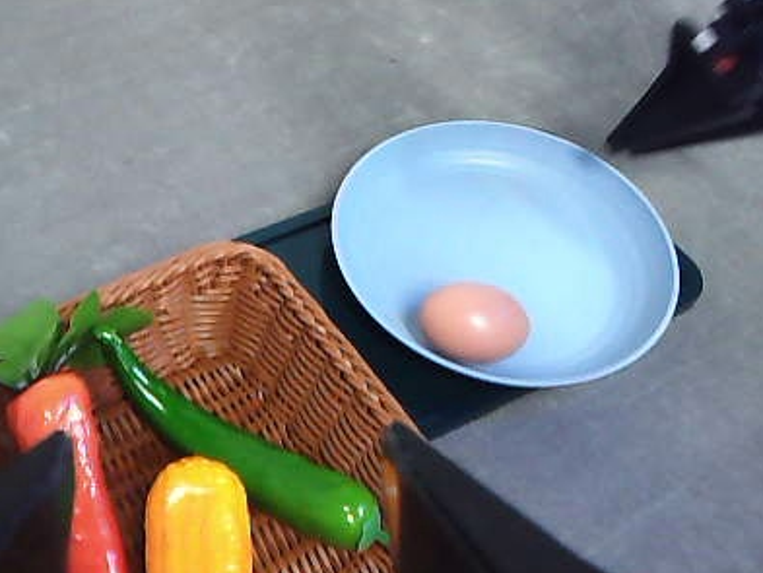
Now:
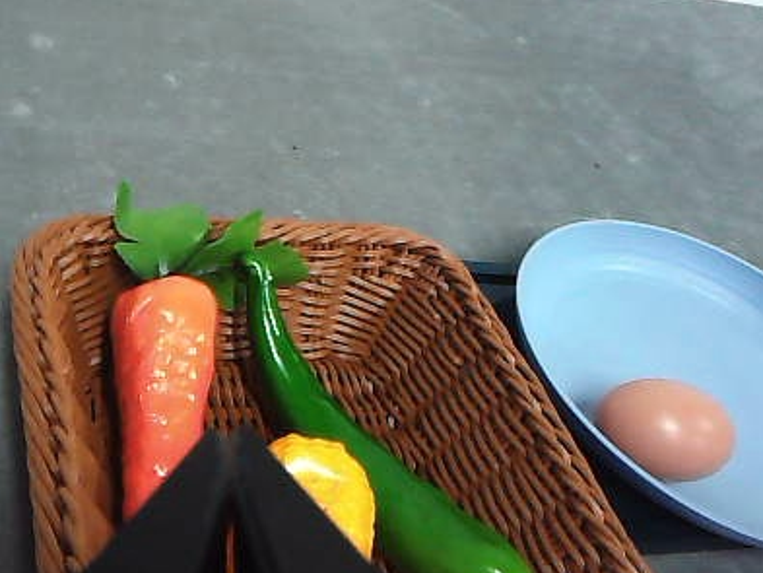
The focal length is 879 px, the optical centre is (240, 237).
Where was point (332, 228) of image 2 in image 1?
[163, 267]
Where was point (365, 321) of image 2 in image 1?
[217, 323]
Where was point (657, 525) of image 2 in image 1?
[487, 392]
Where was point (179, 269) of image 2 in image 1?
[46, 365]
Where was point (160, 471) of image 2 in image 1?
[80, 534]
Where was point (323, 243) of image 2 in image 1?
[158, 285]
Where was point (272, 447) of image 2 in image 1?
[157, 483]
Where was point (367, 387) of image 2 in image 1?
[235, 373]
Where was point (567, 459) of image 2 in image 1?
[377, 400]
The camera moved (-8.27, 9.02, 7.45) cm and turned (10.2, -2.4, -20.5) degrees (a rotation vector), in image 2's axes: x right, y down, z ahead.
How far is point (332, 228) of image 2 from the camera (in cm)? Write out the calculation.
Same point in image 1: (163, 267)
Lens distortion: small
With the camera's turn undone = (163, 267) rotated by (-10.2, 2.4, 20.5) degrees = (164, 399)
Parallax in y = 399 - 228 = 171 px
Pixels from centre = 399 - 237 = 162 px
Depth = (focal length · move down - pixels from centre · move ahead) / parallax = (879 · 9.02 - 162 · 7.45) / 171 = (7928.58 - 1206.9) / 171 = 6721.68 / 171 = 39.3 cm
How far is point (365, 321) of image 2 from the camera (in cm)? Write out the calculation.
Same point in image 1: (217, 323)
Lens distortion: small
With the camera's turn undone = (217, 323) rotated by (-10.2, 2.4, 20.5) degrees = (195, 474)
Parallax in x = 195 - 365 = -170 px
Pixels from centre = 195 - 240 = -45 px
Depth = (focal length · move right - pixels from centre · move ahead) / parallax = (879 · (-8.27) - (-45) · 7.45) / (-170) = (-7269.33 - (-335.25)) / (-170) = -6934.08 / (-170) = 40.8 cm
